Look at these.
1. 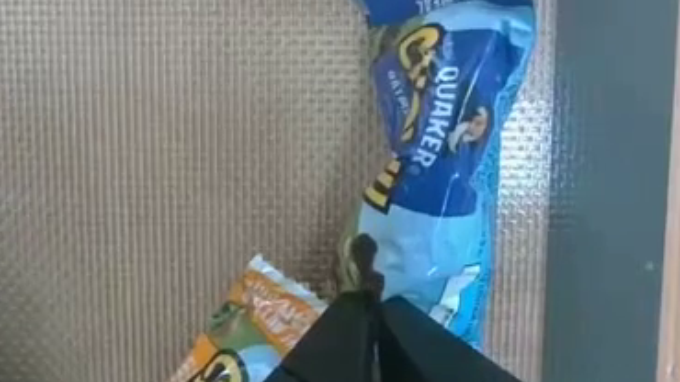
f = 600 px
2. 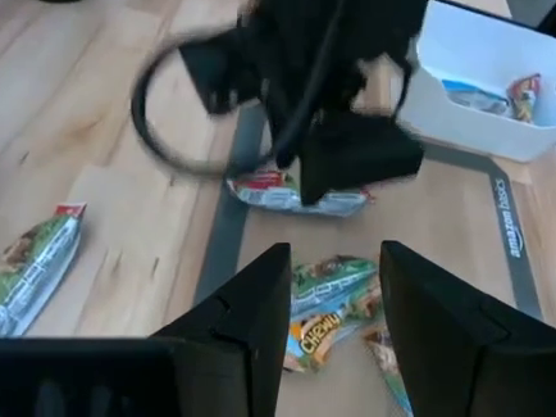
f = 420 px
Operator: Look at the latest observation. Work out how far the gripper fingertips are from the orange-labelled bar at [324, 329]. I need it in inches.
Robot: 7.6
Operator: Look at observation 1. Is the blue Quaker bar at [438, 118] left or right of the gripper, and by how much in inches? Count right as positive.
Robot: 0.4
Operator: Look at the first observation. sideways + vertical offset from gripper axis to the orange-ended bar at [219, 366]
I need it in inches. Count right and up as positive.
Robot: (-1.2, -0.7)
